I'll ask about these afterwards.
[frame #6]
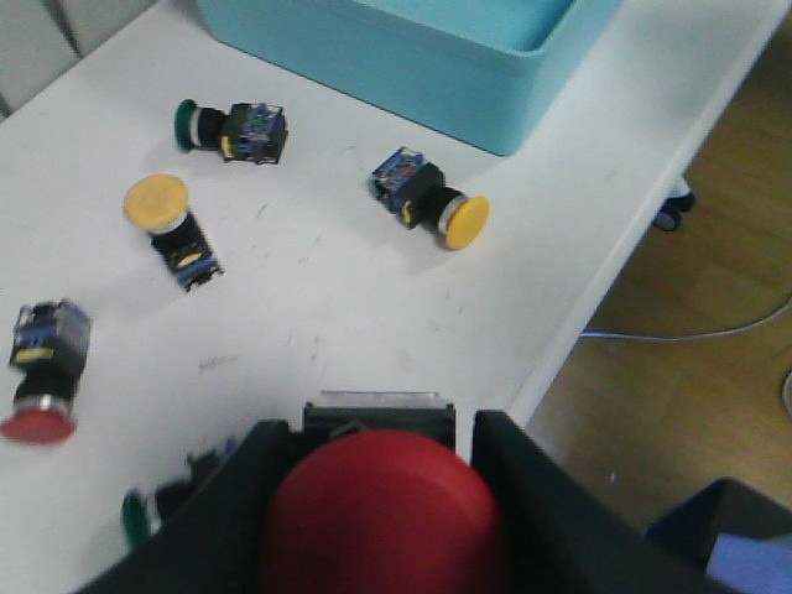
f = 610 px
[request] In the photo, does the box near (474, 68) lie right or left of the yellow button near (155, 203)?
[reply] right
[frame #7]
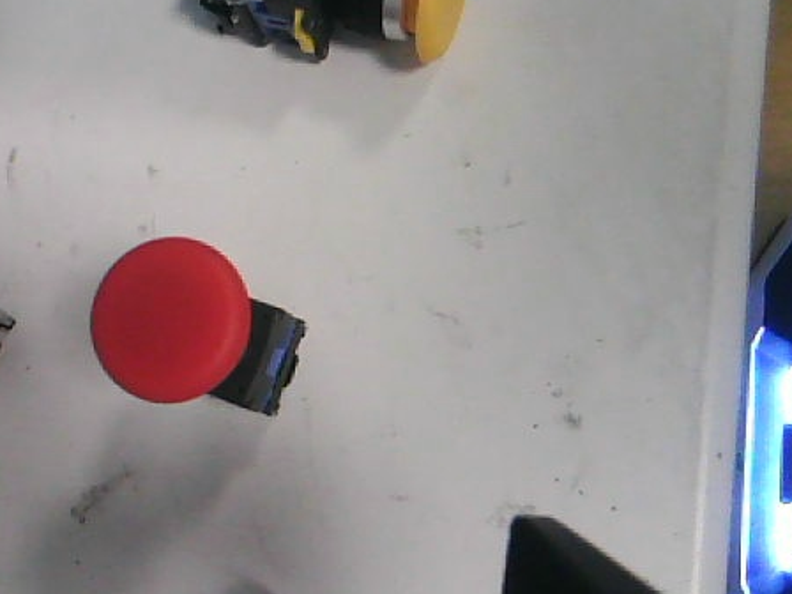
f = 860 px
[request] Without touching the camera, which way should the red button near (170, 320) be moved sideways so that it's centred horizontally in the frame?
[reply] right
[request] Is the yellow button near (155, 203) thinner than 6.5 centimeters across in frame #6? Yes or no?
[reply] yes
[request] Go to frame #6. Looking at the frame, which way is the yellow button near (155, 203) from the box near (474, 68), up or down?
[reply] down
